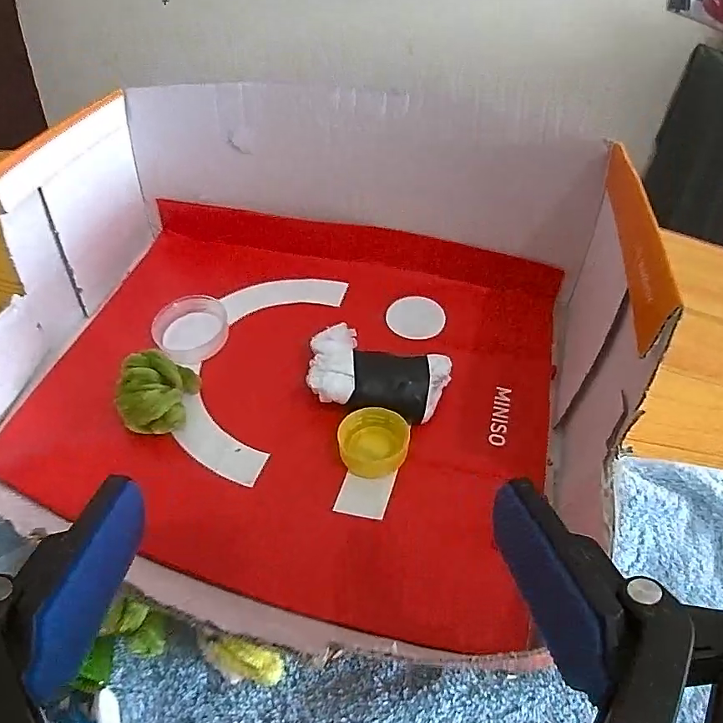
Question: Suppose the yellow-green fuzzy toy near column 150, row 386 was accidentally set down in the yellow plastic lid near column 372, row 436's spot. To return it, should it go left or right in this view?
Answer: left

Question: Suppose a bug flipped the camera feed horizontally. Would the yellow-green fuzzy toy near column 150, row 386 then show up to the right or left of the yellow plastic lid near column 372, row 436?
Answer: right

